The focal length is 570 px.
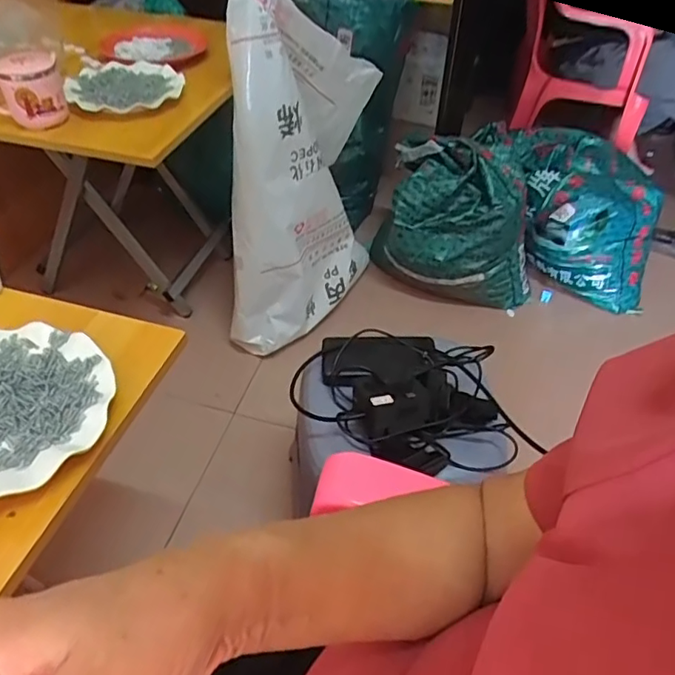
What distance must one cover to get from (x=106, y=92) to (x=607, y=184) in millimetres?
917

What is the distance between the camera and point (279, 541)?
0.242 metres

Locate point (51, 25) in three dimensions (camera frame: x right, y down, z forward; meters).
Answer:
(-0.498, -0.543, 0.984)

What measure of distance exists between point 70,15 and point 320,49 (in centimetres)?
66.1

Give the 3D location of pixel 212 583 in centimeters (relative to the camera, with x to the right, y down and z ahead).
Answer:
(-4.6, 9.1, 21.0)

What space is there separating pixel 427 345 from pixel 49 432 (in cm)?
47.1

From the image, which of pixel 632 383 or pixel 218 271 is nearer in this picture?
pixel 632 383

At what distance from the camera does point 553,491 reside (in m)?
0.270

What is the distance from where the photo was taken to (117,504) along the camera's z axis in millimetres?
921

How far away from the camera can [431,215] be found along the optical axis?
1134 millimetres

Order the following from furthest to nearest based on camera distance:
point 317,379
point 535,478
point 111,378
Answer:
point 317,379 > point 111,378 > point 535,478

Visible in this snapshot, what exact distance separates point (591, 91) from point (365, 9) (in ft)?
1.661

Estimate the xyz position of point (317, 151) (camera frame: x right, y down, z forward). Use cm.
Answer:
(-3.5, -32.8, 99.7)

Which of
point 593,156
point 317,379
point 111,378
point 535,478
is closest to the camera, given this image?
point 535,478

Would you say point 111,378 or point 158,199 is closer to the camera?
point 111,378

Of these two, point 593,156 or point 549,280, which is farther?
point 549,280

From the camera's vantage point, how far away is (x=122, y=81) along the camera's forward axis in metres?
0.883

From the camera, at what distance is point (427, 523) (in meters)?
0.321

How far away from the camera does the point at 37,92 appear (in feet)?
2.479

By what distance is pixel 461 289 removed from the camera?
3.966ft

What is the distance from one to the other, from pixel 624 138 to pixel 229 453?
110.0cm

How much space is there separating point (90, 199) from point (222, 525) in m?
0.639

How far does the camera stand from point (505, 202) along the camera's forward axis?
1.088 metres
